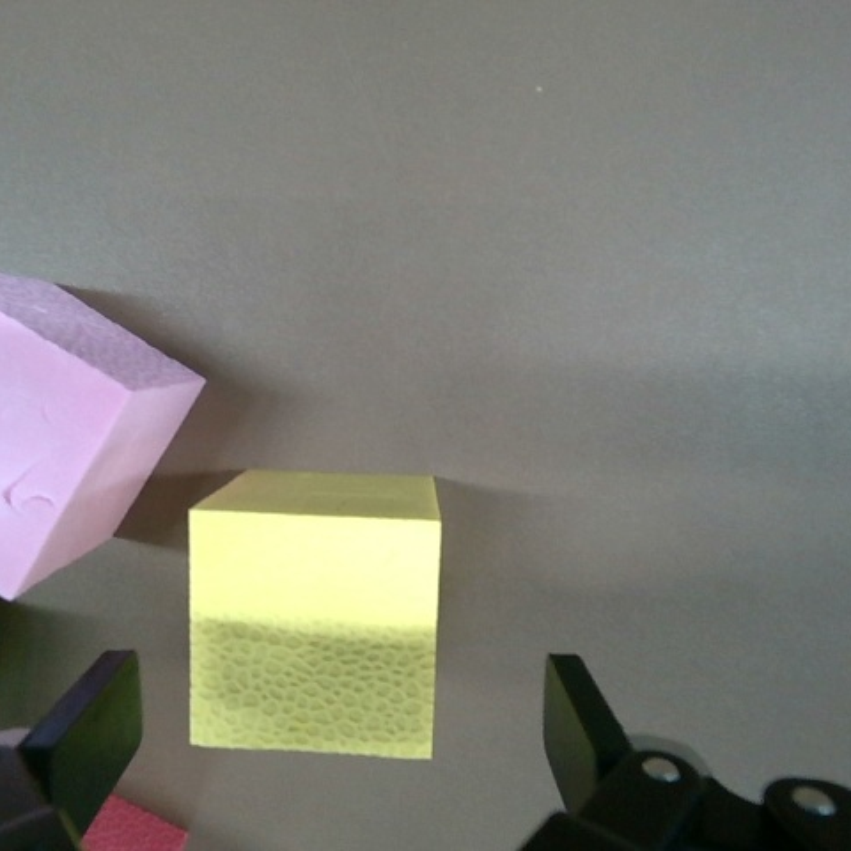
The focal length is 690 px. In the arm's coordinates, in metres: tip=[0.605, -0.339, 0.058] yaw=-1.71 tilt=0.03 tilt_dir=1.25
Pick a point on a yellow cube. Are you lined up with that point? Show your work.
Yellow cube: at (312, 612)
Where the gripper would land: (342, 687)
Offset right in the image ≈ -0.007 m
Offset up in the image ≈ 0.019 m
Image right, in the arm's axes = (cos(yaw), sin(yaw)) = (cos(-1.71), sin(-1.71)) = (-0.139, -0.990)
Image up, in the arm's axes = (-sin(yaw), cos(yaw)) = (0.990, -0.139)
Move = offset right × image right + offset up × image up = -0.007 × (-0.139, -0.990) + 0.019 × (0.990, -0.139) = (0.020, 0.004) m
Goal = tip + move = (0.605, -0.339) + (0.020, 0.004) = (0.625, -0.335) m
Length of the move = √(0.020² + 0.004²) = 0.02040 m
Lined up (within 0.02 m)? 0.02040 ≥ 0.02, so no
